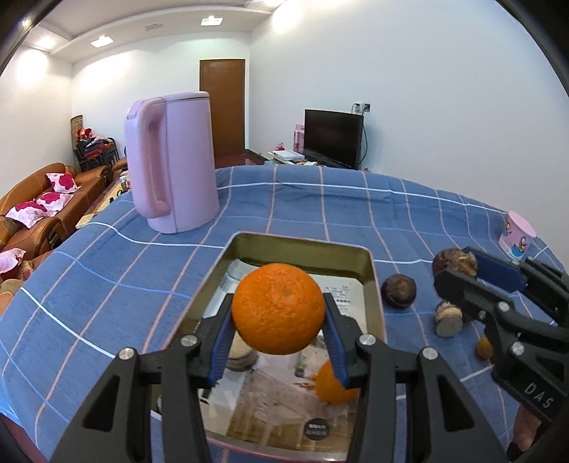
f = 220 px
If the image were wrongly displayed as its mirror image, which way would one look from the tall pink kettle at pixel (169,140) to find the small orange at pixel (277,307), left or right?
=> left
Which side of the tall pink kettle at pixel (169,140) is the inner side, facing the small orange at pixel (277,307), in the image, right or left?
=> right
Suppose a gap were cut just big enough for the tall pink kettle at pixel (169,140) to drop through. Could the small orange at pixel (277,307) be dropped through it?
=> yes
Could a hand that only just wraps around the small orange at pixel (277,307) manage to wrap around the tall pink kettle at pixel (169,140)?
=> no
